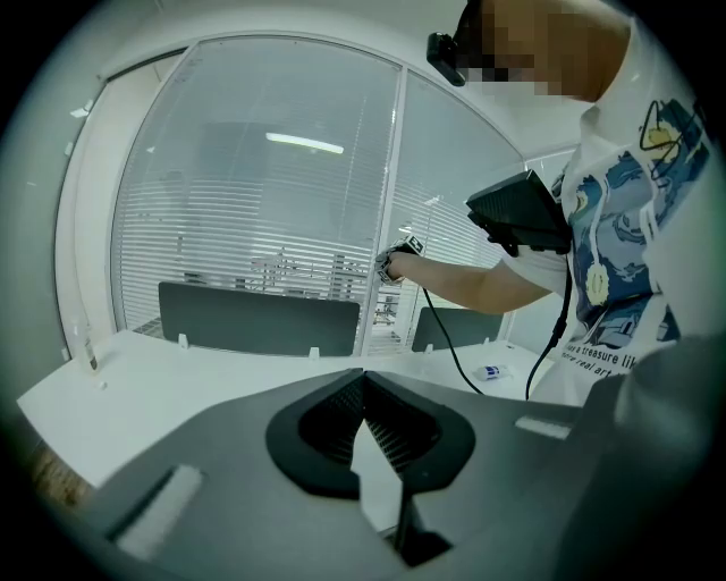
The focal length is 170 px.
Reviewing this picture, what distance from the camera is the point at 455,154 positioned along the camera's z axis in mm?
732

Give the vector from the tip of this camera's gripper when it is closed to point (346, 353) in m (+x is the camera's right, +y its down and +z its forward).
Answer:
(-0.076, 0.222, 0.569)

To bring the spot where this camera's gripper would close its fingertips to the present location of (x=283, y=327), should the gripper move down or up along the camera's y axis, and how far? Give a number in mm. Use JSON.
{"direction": "down", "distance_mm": 95}

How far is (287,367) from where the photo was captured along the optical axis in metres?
0.548

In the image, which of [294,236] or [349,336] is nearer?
[294,236]

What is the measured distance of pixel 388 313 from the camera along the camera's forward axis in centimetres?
73.8

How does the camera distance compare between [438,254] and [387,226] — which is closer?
[387,226]

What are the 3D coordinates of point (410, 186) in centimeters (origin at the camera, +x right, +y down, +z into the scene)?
(21.0, -45.0, 68.7)

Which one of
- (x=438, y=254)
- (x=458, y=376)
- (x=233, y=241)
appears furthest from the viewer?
(x=438, y=254)

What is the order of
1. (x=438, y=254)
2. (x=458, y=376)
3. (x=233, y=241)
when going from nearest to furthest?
(x=233, y=241) → (x=458, y=376) → (x=438, y=254)

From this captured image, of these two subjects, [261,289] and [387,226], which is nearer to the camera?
[261,289]

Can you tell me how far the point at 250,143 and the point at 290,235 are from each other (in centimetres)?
40.6

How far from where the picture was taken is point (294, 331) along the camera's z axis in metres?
0.601

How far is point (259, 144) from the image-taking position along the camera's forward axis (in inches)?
18.46

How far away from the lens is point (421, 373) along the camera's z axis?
0.630 metres

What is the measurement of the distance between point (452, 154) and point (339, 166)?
0.636 meters

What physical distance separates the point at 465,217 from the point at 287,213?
868 millimetres

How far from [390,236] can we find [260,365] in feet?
2.307

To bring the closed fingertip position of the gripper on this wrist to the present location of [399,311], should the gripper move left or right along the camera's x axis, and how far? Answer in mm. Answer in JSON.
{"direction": "right", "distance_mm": 157}

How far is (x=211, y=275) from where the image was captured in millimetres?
497

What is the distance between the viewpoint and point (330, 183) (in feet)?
1.929

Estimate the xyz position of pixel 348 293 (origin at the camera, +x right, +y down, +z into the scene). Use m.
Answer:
(-0.056, 0.025, 0.670)

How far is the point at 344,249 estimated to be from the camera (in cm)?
64.3

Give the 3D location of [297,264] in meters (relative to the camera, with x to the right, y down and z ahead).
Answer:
(-0.238, -0.081, 0.597)

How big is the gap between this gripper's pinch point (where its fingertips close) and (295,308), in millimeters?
544

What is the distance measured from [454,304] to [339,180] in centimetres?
80.0

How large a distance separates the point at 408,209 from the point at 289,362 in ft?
2.593
